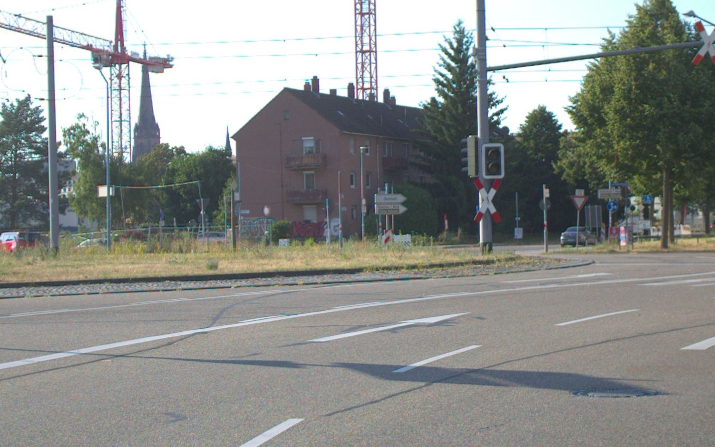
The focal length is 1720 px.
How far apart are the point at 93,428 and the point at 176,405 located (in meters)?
1.49

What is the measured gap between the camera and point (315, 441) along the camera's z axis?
1158cm

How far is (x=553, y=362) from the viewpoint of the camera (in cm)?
1739

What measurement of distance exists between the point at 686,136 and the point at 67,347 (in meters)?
60.2

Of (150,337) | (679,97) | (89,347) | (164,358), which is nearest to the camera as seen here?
(164,358)

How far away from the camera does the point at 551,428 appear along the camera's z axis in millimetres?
12112

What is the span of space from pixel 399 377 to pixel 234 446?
15.7 ft

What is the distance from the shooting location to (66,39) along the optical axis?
61.3 metres

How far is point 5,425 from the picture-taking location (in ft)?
41.1

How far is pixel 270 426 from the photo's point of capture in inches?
488

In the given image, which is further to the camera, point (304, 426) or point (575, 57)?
point (575, 57)

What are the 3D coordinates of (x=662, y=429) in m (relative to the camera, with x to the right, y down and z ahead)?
(2.16, 1.45, 12.17)

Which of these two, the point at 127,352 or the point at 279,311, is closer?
the point at 127,352

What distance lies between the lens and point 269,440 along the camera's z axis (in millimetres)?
11550

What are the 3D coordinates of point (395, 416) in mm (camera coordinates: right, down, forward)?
(288, 1451, 13022)

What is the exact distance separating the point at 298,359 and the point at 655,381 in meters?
4.17

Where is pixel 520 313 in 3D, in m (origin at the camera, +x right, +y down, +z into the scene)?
(2.29, 1.26, 24.11)

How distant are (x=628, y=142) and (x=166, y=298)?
178 feet

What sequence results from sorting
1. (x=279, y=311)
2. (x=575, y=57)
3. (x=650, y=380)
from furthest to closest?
(x=575, y=57), (x=279, y=311), (x=650, y=380)

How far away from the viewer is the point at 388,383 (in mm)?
15534

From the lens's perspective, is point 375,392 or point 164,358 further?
point 164,358

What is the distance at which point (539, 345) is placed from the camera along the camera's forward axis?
19182 millimetres

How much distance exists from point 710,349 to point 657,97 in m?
59.8
